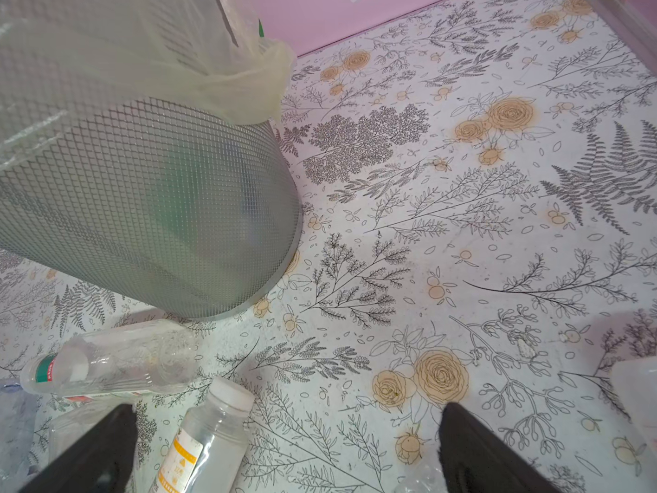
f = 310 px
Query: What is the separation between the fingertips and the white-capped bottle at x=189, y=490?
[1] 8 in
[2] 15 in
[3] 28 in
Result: 1
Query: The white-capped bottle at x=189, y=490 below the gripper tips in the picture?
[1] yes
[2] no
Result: 1
